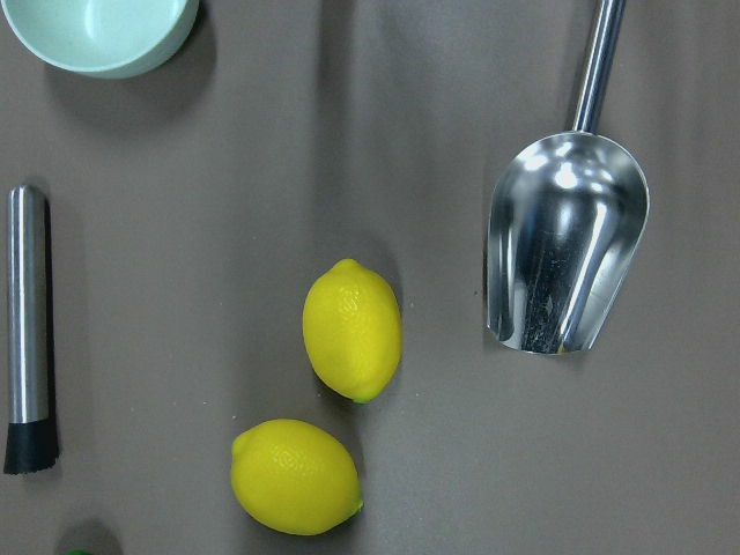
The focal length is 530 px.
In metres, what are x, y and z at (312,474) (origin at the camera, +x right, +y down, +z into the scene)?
(-0.036, 0.123, 0.331)

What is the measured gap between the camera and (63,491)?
1.307 feet

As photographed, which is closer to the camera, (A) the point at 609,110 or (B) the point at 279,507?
(B) the point at 279,507

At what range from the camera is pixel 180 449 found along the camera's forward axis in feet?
1.290

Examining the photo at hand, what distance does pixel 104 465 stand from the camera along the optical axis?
0.397m

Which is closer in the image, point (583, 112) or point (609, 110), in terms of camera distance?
point (583, 112)

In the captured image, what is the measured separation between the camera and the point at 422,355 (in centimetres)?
38.2

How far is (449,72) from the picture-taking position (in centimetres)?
38.7

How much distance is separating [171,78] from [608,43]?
0.306 metres

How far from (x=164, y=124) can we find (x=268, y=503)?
0.919 feet

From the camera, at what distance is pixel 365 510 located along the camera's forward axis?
1.253 feet

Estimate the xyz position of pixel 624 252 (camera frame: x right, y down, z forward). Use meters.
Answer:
(0.161, -0.015, 0.340)

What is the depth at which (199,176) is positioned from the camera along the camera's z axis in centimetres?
39.9

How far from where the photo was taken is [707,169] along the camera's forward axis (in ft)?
1.212

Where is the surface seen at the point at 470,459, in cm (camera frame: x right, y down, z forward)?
(7.0, 13.0, 37.7)

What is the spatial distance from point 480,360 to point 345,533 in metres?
0.157

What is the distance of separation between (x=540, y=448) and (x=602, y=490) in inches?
2.01

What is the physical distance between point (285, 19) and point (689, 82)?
11.54 inches

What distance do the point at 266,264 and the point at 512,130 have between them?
0.203m

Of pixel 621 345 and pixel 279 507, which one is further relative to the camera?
pixel 621 345

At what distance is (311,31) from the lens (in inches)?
15.60
